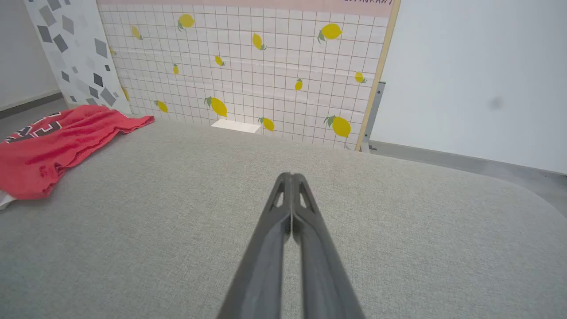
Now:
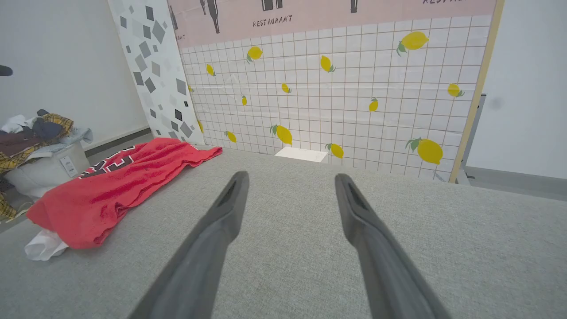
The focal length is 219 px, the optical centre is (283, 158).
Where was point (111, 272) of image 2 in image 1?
[61, 217]
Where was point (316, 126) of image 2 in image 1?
[249, 100]
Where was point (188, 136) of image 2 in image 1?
[110, 104]
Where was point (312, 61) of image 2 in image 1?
[244, 37]
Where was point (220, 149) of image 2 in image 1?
[152, 118]
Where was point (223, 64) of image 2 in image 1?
[152, 28]
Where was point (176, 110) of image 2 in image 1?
[95, 75]
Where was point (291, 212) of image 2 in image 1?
[217, 166]
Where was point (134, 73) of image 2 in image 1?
[39, 27]
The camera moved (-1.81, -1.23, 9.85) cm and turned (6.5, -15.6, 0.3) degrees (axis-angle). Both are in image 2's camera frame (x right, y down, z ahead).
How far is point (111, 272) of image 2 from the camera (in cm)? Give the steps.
In image 1: (61, 217)
Lens distortion: too large to triangulate
Depth ~ 23.2 cm
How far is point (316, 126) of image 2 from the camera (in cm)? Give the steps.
In image 1: (249, 100)
Lens distortion: small
Corrected for the turn = (249, 100) rotated by (-6.5, 15.6, -0.3) degrees = (309, 126)
Disparity in x = 309 - 316 = -7 px, too small to triangulate
Depth ~ 92.2 cm
